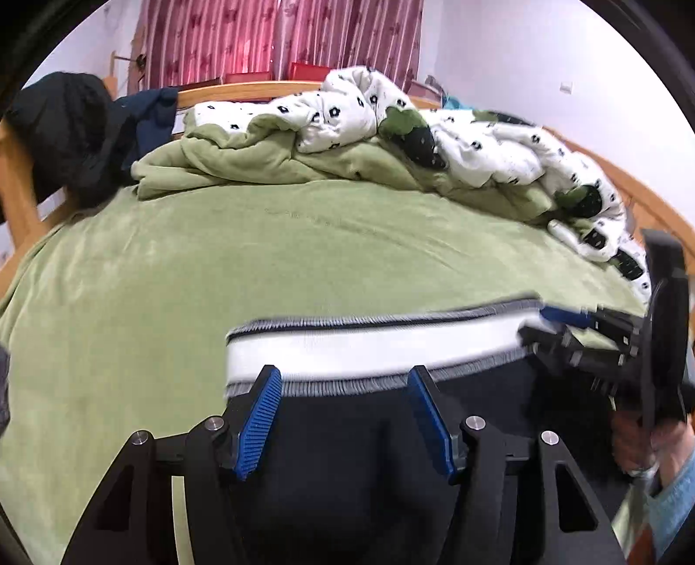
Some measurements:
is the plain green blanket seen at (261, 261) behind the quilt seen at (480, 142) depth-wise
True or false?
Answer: False.
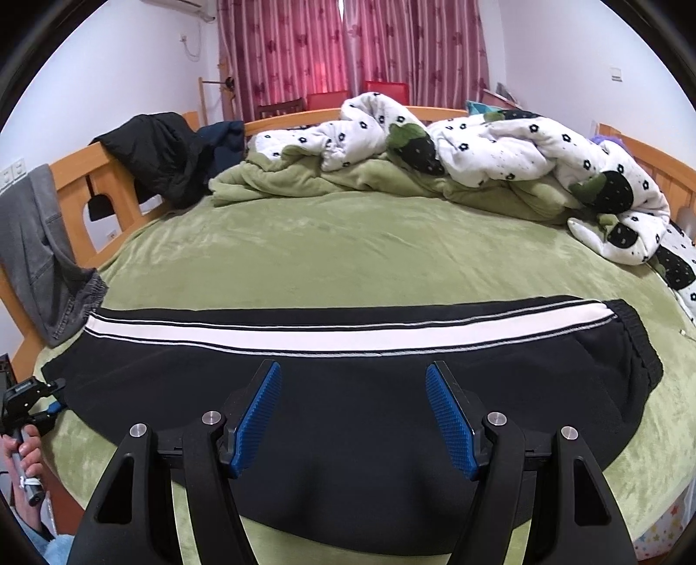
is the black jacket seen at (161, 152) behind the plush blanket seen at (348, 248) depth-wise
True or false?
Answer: True.
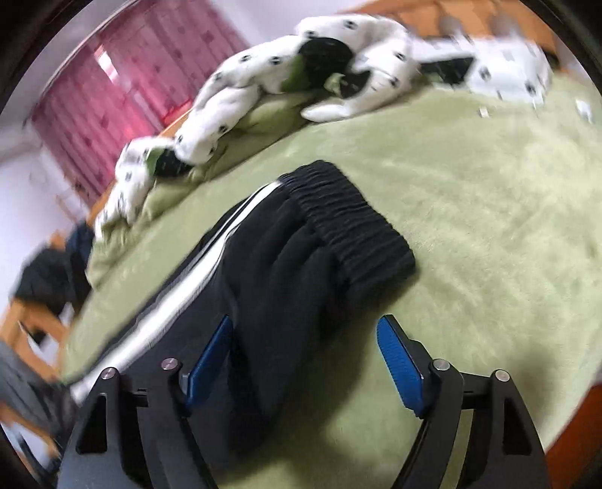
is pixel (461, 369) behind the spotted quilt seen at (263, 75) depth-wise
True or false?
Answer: False.
